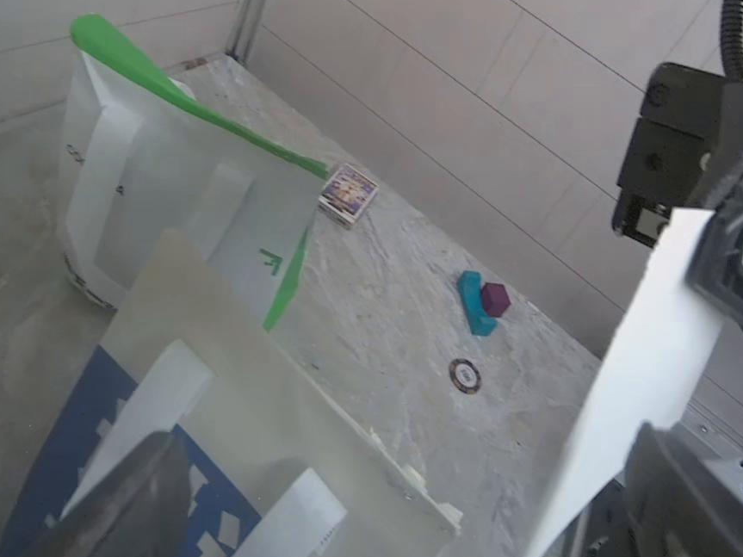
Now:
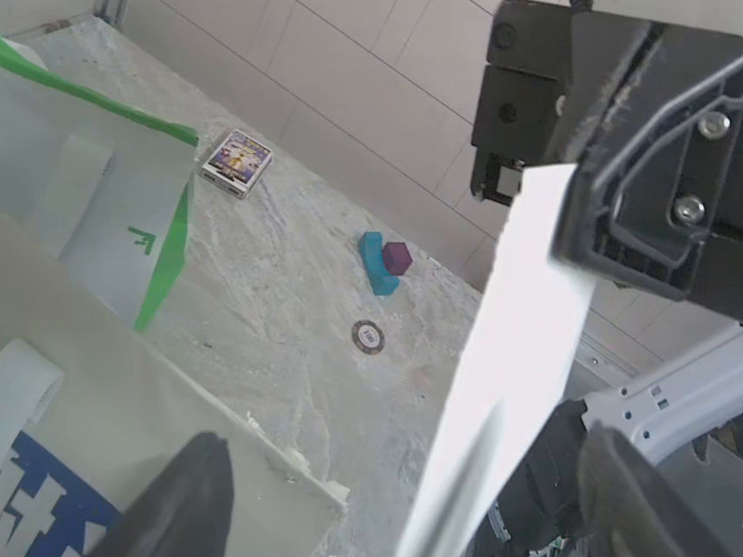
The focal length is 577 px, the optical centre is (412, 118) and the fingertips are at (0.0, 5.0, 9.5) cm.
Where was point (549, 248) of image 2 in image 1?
[682, 276]
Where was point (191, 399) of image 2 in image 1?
[323, 411]
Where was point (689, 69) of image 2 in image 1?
out of view
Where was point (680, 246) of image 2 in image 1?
out of view
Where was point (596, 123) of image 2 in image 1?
[734, 181]
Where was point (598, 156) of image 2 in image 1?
[734, 207]
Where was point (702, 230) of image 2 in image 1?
out of view
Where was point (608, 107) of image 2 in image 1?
out of view
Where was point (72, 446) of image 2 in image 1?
[216, 441]
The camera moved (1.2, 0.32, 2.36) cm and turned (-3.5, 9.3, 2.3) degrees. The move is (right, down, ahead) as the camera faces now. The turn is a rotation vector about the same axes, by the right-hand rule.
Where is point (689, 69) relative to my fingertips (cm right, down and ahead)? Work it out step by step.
In image 1: out of view, so can't triangulate
Depth by eye ~ 14.4 cm
Right of the camera = (x - centre x) * depth / focal length = (689 - 412) * 14.4 / 577 = 6.9 cm
Down from the camera = (y - centre y) * depth / focal length = (69 - 118) * 14.4 / 577 = -1.2 cm
Offset = (right, down, depth) - fingertips = (6.9, -1.2, 14.4) - (0.0, 5.0, 9.5) = (6.9, -6.2, 4.9) cm
Would the fingertips close on that exact spot? no
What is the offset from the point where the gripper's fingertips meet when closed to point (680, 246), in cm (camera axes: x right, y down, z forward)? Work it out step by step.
In image 1: out of view, so can't triangulate
Depth by eye ~ 15.8 cm
Right of the camera ~ 7.4 cm
Down from the camera ~ 3.3 cm
Offset = (right, down, depth) - fingertips = (7.4, 3.3, 15.8) - (0.0, 5.0, 9.5) = (7.4, -1.7, 6.3) cm
Would the fingertips close on that exact spot? no
